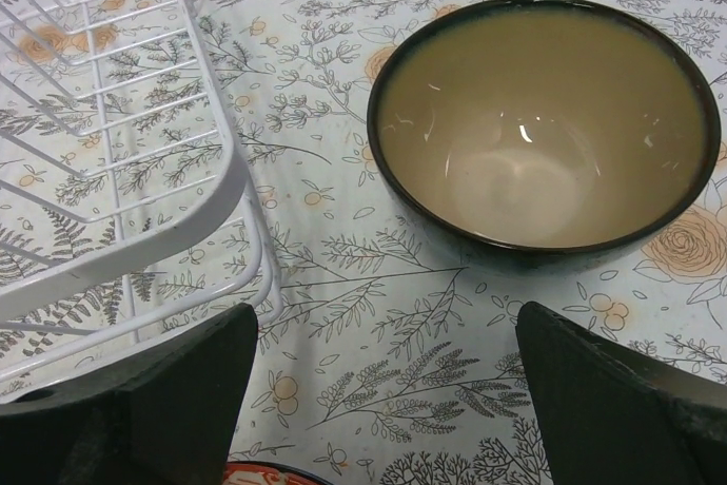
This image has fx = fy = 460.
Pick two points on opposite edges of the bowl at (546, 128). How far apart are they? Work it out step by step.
True size ≈ 12.2 cm
Opposite edges: (368, 128), (720, 128)
Apparent size = 720 − 368 = 352 px
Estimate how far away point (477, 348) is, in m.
0.195
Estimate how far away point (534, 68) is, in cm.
20.2
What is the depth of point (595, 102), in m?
0.196
